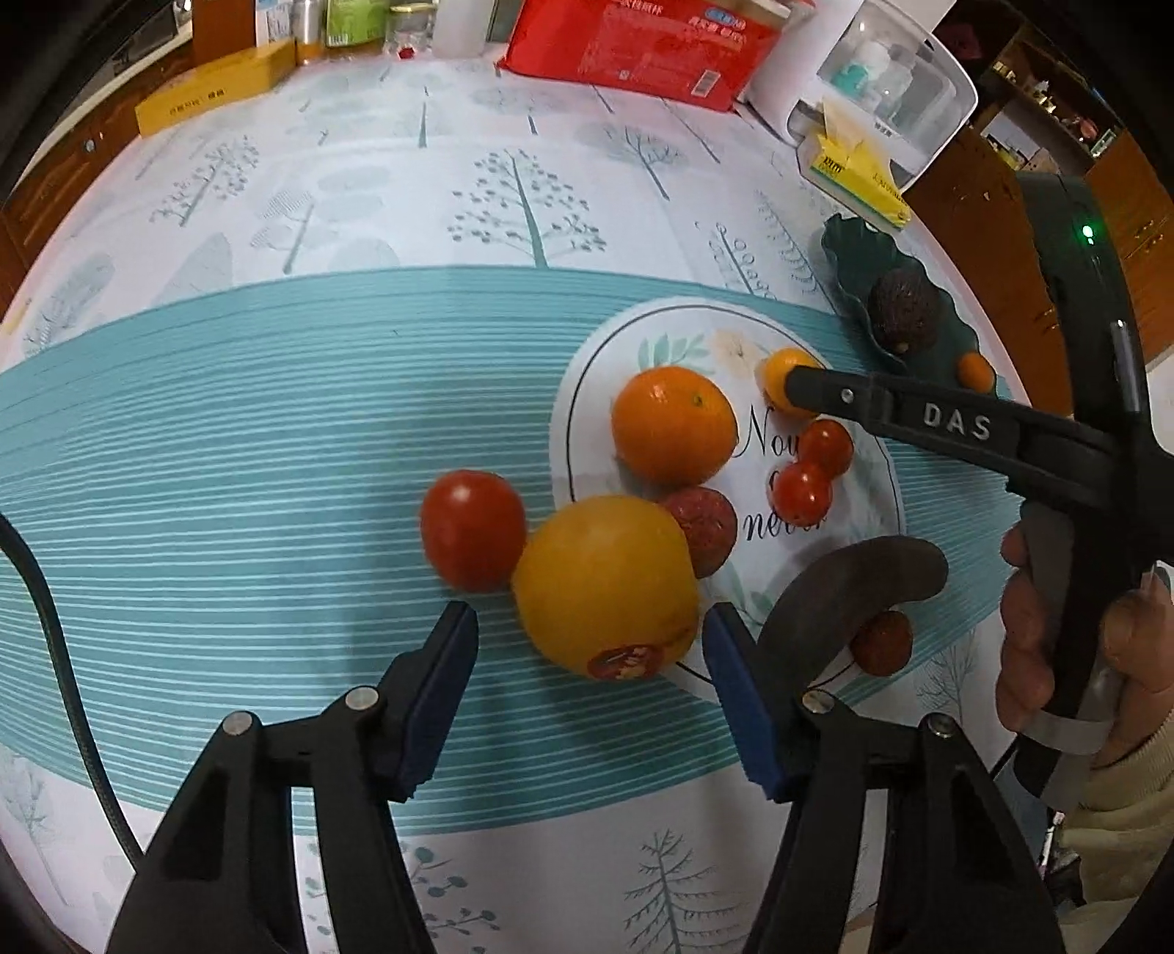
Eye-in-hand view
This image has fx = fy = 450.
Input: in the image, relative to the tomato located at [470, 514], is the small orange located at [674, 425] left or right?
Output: right
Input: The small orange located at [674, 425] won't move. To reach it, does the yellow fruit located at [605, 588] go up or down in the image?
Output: up
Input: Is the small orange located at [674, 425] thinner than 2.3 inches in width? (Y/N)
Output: Y
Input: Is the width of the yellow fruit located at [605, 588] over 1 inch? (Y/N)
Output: Y
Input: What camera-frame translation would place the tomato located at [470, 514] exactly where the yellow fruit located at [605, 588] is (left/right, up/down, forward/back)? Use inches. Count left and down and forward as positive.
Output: -1.4, 0.6, -0.8
